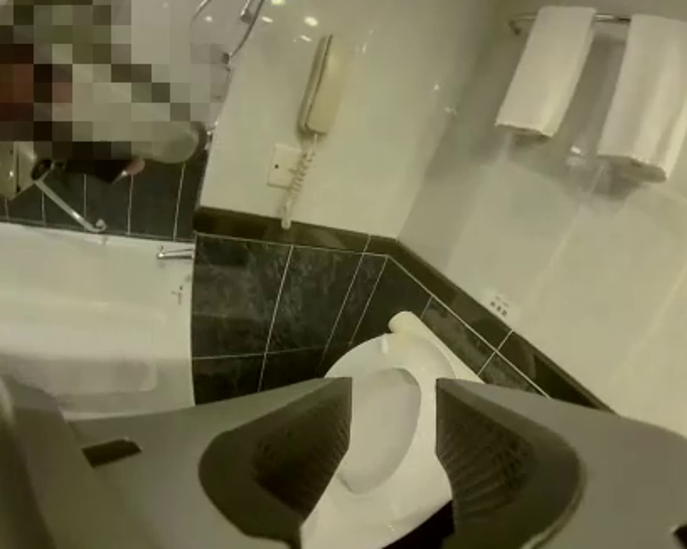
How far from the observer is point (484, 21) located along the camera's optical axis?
464 millimetres

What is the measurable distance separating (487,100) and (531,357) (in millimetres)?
666

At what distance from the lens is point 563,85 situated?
0.959 ft

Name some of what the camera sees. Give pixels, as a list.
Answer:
- seat (346,529)

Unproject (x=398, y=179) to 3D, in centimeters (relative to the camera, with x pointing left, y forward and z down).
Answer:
(-15.3, 68.9, -27.6)

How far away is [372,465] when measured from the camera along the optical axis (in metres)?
0.510

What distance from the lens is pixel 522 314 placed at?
465mm

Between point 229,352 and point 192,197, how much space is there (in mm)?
820

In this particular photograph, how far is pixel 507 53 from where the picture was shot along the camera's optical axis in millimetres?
446

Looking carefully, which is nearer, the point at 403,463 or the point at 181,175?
the point at 403,463

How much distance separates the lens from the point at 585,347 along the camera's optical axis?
0.349 m

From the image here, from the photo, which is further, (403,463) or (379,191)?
(379,191)

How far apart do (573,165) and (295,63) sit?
2.017 ft

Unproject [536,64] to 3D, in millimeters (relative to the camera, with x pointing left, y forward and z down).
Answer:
(-387, 330, -442)

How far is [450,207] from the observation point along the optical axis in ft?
2.084

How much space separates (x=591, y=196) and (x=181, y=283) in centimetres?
141.2

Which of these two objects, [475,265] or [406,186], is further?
[406,186]

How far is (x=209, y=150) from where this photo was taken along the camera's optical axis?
46.6 cm
